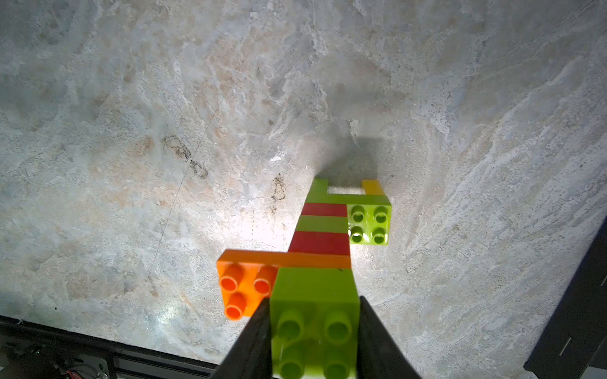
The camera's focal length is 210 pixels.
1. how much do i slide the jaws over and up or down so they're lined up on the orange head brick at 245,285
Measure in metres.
left: 0.029; up: 0.009
